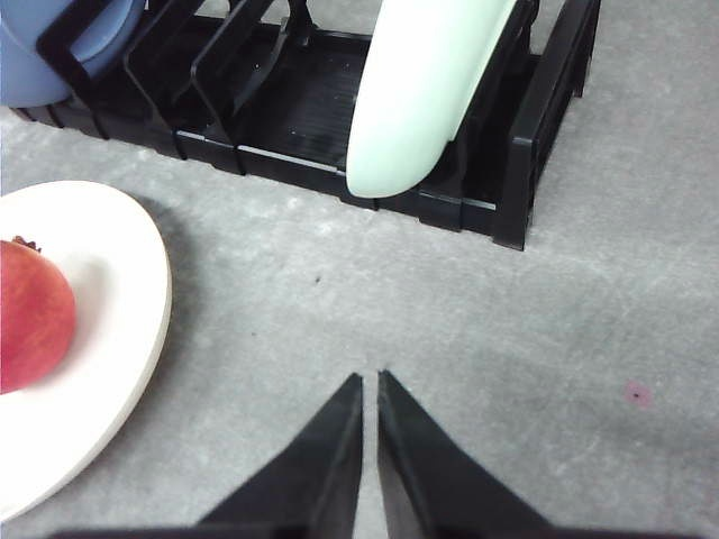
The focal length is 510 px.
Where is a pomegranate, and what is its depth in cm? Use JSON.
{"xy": [36, 294], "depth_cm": 24.8}
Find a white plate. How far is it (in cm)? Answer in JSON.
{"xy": [91, 229], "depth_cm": 31.4}
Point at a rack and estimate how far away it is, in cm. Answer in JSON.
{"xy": [240, 94], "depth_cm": 30.2}
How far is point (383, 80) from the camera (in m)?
0.144
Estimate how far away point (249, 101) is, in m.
0.306
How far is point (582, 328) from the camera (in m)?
0.227
